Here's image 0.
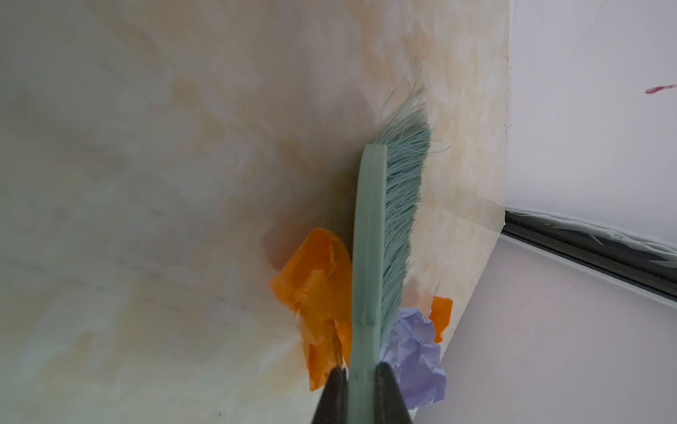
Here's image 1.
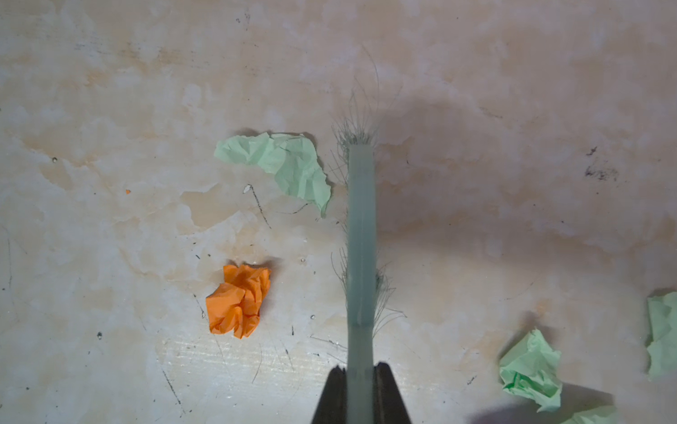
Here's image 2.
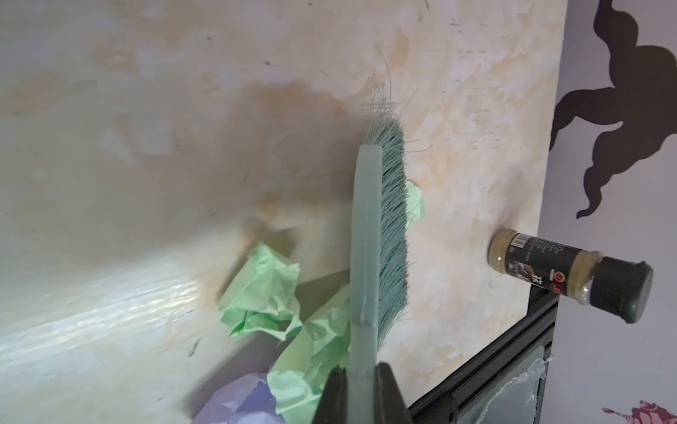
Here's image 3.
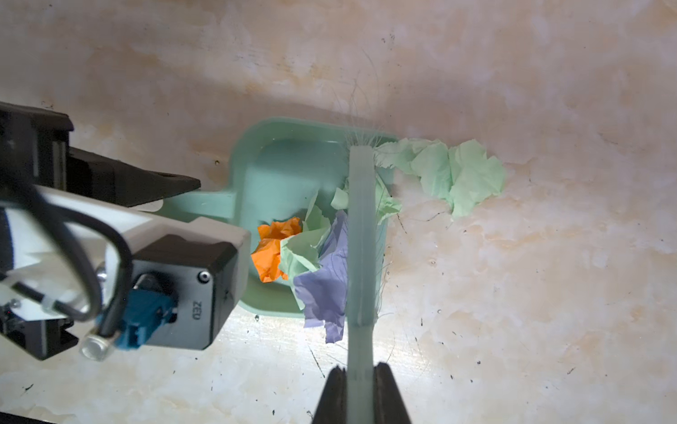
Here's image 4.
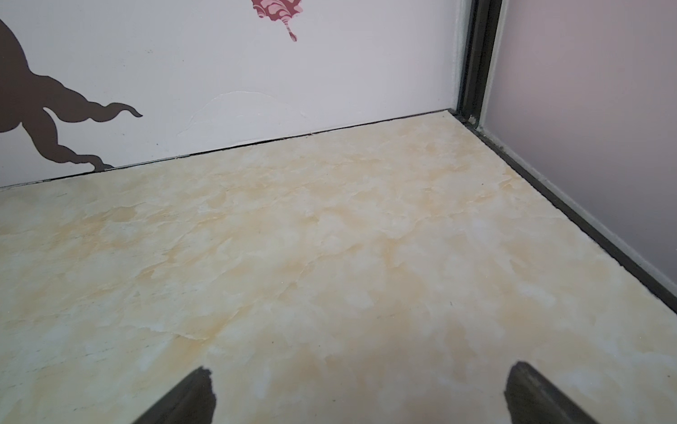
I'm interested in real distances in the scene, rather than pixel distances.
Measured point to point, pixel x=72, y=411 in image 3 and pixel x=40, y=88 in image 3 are 251 mm apart.
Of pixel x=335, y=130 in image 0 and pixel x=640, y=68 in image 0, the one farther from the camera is pixel x=640, y=68 in image 0.
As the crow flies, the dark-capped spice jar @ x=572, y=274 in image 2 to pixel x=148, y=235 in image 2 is 271 mm.
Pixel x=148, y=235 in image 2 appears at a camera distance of 132 mm.
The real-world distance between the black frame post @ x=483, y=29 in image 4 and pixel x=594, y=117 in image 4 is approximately 193 mm.
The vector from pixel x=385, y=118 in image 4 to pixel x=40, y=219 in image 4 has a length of 451 mm.
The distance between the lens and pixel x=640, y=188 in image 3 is 241 mm.
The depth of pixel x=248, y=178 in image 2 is 148 mm.
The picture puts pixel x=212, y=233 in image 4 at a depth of 305 mm.
